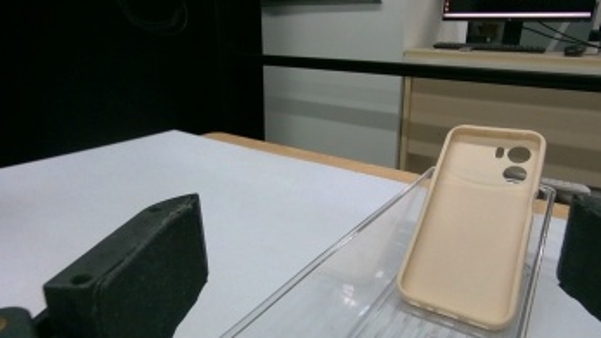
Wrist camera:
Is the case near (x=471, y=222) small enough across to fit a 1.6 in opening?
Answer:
No.
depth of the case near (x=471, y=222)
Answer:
In this image, the depth of the case near (x=471, y=222) is roughly 285 mm.
